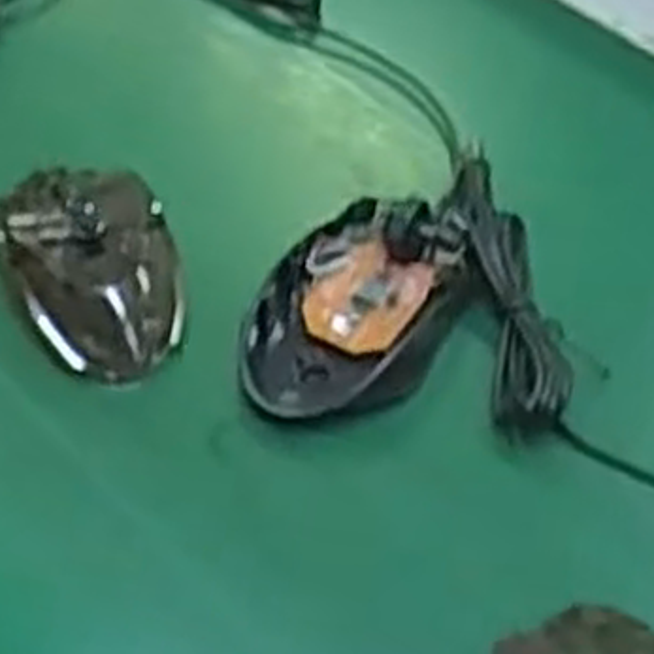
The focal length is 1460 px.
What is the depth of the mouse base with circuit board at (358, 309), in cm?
53.0
